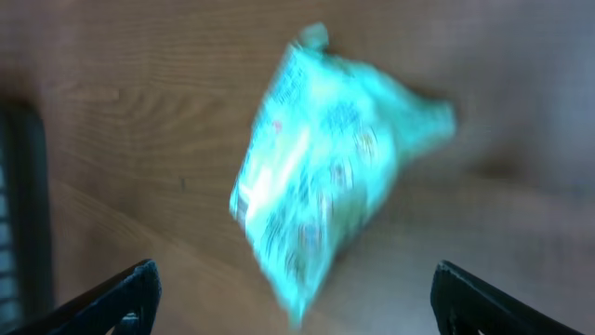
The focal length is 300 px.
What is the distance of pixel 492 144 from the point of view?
0.125 meters

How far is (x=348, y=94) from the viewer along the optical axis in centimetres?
12.4

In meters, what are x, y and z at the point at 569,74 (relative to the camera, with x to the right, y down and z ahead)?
(0.101, -0.033, 0.110)

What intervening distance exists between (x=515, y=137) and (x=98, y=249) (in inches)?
15.82

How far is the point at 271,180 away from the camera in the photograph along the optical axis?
15.9cm

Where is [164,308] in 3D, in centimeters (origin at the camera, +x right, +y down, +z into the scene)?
(-12.3, 13.4, 28.2)

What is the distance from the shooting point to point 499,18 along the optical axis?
0.119 metres

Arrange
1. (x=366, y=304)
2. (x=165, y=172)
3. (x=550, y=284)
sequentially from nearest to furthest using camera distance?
(x=550, y=284) < (x=366, y=304) < (x=165, y=172)

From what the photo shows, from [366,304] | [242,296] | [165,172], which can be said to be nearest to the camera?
[366,304]

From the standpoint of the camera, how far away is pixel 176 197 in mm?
250

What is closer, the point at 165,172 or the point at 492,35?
the point at 492,35

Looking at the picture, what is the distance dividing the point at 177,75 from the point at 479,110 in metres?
0.204

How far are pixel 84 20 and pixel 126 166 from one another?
0.515 ft

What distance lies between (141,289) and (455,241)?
0.420 ft

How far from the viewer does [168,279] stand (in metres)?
0.271

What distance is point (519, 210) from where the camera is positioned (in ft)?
0.403

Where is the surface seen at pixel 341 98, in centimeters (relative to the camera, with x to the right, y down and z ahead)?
(2.0, -2.8, 12.6)

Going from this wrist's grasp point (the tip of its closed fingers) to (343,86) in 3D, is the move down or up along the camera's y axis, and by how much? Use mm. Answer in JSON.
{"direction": "up", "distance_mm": 68}

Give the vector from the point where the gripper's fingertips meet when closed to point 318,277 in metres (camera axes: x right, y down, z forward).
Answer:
(0.012, 0.022, 0.058)

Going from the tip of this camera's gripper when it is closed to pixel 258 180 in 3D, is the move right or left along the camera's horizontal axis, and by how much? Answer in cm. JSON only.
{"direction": "left", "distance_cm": 1.9}

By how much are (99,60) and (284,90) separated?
0.250 meters

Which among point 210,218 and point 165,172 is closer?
point 210,218

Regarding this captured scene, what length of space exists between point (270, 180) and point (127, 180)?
19.7cm

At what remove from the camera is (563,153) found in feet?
0.371

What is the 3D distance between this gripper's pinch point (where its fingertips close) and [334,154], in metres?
0.062

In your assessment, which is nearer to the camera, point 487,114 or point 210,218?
point 487,114

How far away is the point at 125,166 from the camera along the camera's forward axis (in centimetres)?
29.0
